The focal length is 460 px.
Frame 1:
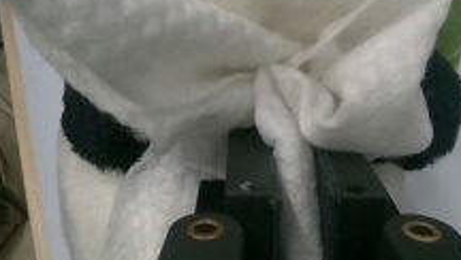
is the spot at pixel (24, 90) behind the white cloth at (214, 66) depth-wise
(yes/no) yes
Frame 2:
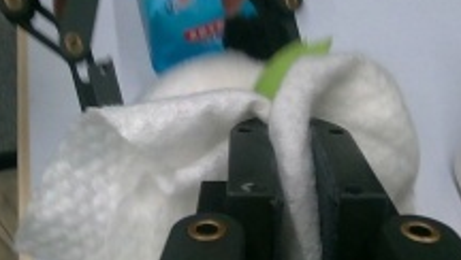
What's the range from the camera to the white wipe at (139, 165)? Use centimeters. That's 12.4cm.
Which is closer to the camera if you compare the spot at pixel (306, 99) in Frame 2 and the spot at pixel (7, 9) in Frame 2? Pretty sure it's the spot at pixel (306, 99) in Frame 2.
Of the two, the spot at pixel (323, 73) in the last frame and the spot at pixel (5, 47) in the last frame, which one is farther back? It would be the spot at pixel (5, 47) in the last frame.
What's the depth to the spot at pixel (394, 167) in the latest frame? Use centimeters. It's 12.3cm away.
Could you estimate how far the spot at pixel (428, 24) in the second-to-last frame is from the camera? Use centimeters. Estimated at 8.8cm.
